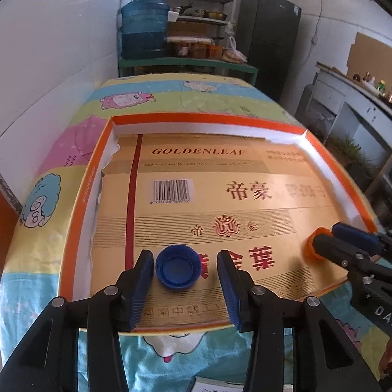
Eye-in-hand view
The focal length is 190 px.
The round blue plastic bottle cap at [178, 268]: less than 63 mm from camera?
=> nope
Please tell me the depth of the gold printed cardboard sheet at [220, 193] as seen from the camera.
=> 172 mm
Distance of the spot at [330, 237] from the lens?
=> 121 mm
Estimate how far from the lens the spot at [195, 109] is.
=> 316 mm
Need to know how much deeper the spot at [286, 86] is than the spot at [146, 287].
=> 1817 mm
What distance is the spot at [148, 361] from the camera at?
=> 79 mm
Depth estimate for the spot at [276, 108], please.
=> 406 mm
